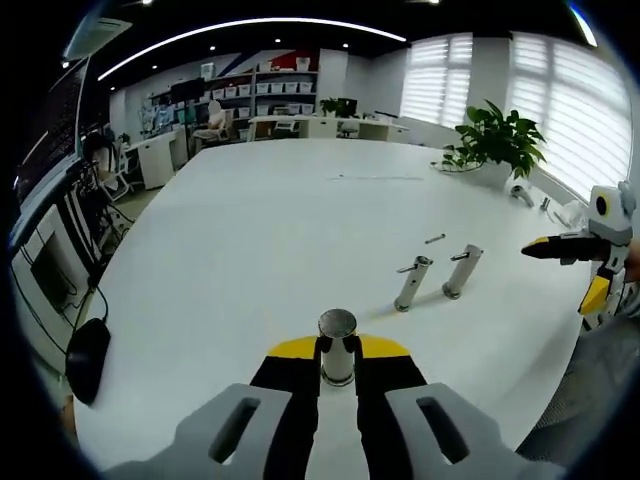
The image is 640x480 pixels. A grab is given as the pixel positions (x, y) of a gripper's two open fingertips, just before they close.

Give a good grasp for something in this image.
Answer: [[402, 274], [417, 296]]

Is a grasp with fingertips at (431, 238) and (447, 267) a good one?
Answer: No

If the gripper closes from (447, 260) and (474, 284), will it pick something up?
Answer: Yes

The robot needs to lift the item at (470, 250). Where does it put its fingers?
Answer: [[452, 254], [469, 288]]

